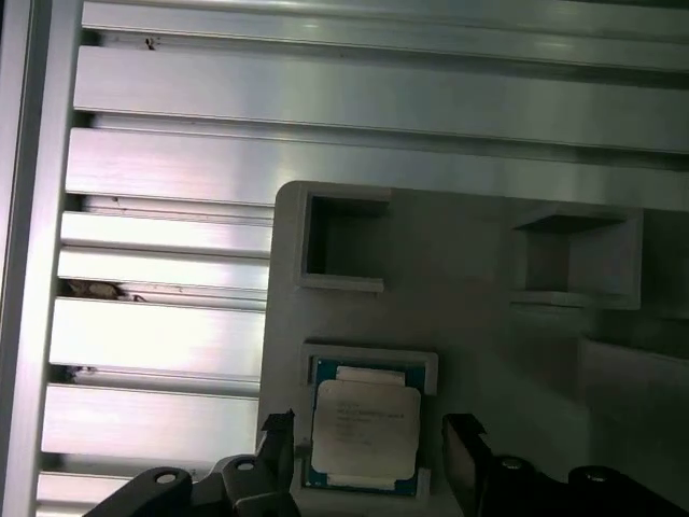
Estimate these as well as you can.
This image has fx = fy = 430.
[request] How far into the scene is the spot at column 618, row 80, counting from the camera? Answer in metres. Answer in JSON.
[reply] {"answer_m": 0.204}
[request] Find the depth of the spot at column 318, row 298. Answer in metres. Answer in JSON.
[reply] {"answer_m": 0.190}
[request] Checking: how far is the spot at column 19, row 145 from my camera right now? Answer in metres. Answer in JSON.
[reply] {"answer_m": 0.198}
[request] From this vantage point, how far off is the spot at column 216, row 236? Answer in metres. Answer in JSON.
[reply] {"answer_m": 0.198}
